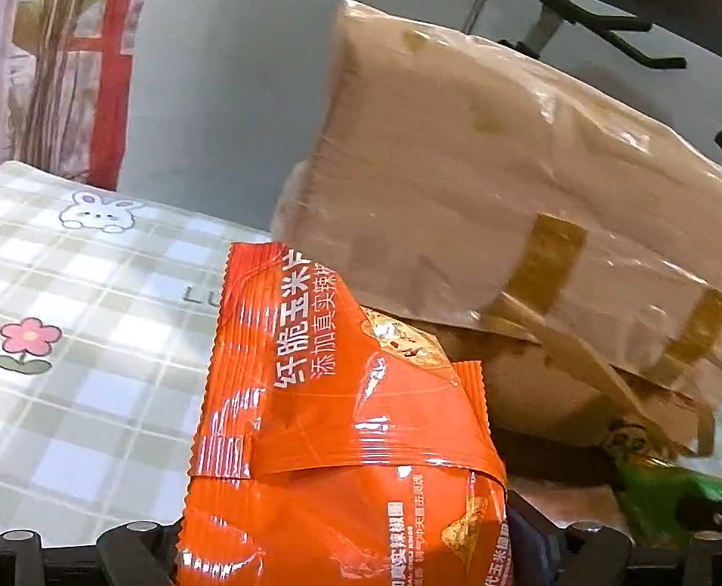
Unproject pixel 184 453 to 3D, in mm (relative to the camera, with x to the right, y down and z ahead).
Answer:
(-94, 84, 282)

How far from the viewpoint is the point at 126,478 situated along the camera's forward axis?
0.255 m

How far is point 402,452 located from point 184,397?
23.6 centimetres

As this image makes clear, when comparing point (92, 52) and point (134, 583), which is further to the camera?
point (92, 52)

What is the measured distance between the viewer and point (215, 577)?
0.306 feet

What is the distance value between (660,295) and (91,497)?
1.012ft

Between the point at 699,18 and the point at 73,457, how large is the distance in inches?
67.39

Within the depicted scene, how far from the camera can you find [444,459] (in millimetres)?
112

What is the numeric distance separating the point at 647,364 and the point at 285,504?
10.30 inches

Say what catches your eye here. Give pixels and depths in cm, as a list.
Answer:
- orange bag [342,489]: 10.4 cm

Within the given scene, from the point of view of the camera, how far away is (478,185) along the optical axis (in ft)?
0.809

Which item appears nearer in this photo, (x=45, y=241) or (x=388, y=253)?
(x=388, y=253)

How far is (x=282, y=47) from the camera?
1.259 m

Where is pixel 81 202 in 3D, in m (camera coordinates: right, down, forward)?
(-0.261, -0.092, 0.483)

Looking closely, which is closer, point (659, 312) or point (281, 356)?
point (281, 356)

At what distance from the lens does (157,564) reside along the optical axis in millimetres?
79

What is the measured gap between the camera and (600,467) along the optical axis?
32.4 cm

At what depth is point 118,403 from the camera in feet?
0.970
